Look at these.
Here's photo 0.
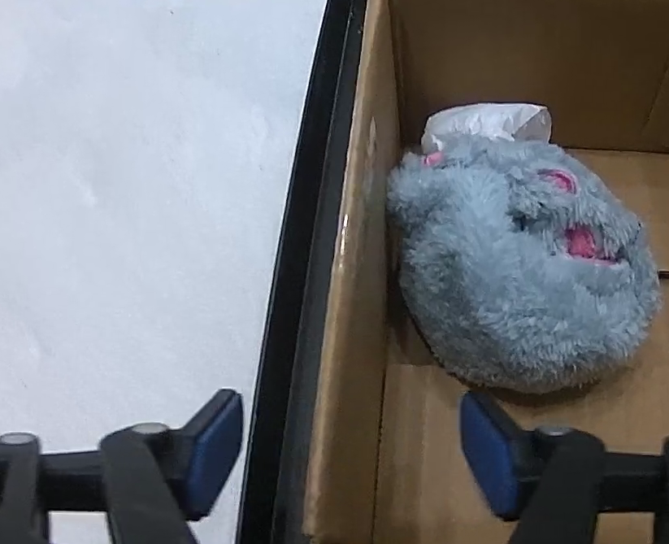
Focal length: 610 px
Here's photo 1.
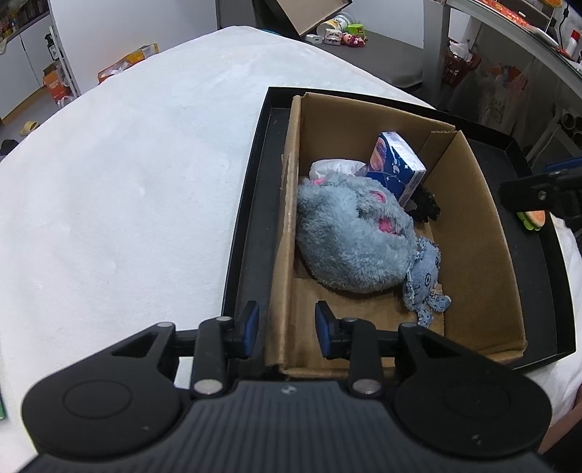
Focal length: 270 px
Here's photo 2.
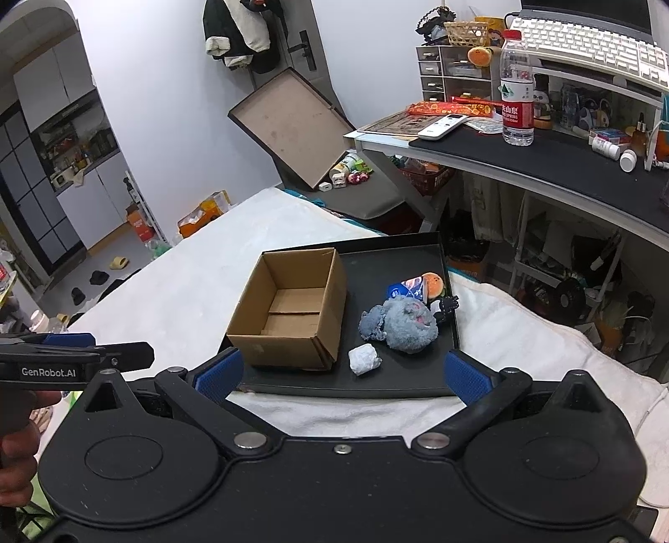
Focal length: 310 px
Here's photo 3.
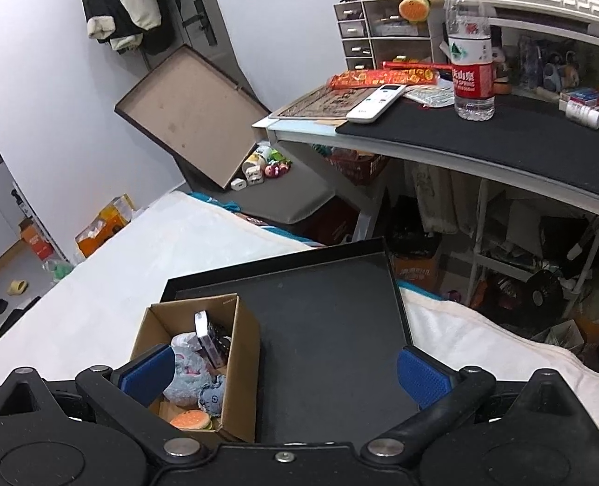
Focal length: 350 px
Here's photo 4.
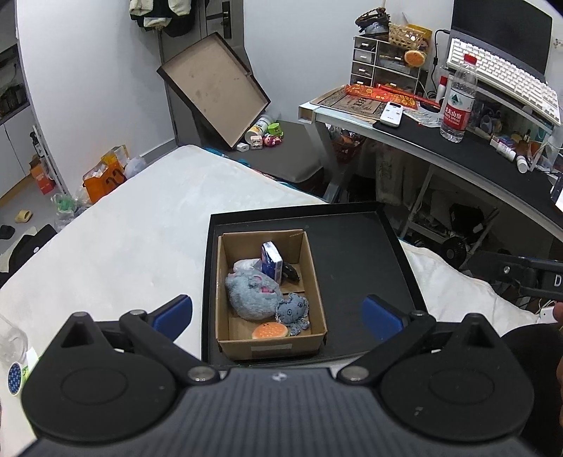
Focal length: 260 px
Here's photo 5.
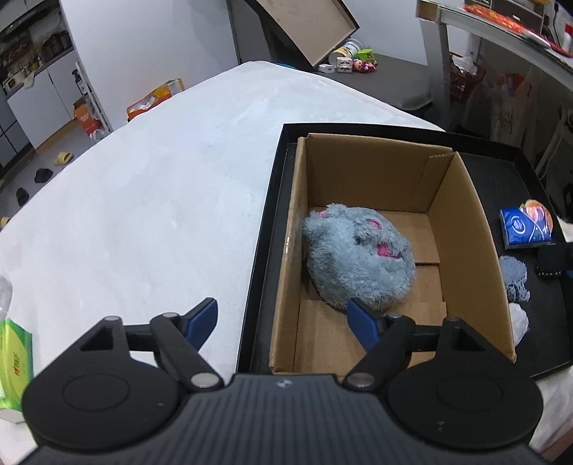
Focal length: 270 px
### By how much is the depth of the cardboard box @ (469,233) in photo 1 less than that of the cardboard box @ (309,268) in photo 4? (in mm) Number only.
252

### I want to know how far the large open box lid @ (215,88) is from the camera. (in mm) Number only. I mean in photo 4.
871

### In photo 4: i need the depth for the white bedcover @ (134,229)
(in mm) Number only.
623

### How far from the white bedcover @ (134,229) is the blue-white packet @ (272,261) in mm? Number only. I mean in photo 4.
415

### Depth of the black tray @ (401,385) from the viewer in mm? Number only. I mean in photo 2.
451

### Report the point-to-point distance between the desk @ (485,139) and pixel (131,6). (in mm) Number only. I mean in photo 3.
1432

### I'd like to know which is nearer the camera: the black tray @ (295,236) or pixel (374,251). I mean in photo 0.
pixel (374,251)

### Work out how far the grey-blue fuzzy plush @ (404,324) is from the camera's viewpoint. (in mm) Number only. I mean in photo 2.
460

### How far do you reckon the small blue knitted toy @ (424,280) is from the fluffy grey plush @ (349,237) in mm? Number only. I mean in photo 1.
73

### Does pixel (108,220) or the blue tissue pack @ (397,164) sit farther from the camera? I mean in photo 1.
pixel (108,220)

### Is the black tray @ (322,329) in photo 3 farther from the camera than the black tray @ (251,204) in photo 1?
Yes.

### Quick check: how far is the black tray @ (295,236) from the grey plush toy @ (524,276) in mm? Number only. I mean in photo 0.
113

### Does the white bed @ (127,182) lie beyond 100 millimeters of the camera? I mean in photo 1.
Yes.

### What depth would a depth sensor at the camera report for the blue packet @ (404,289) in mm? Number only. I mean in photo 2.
548

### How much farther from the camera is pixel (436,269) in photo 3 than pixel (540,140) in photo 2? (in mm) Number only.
458

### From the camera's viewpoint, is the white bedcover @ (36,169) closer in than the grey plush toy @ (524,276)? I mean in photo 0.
No.

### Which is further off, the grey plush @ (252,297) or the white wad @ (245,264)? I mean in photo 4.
white wad

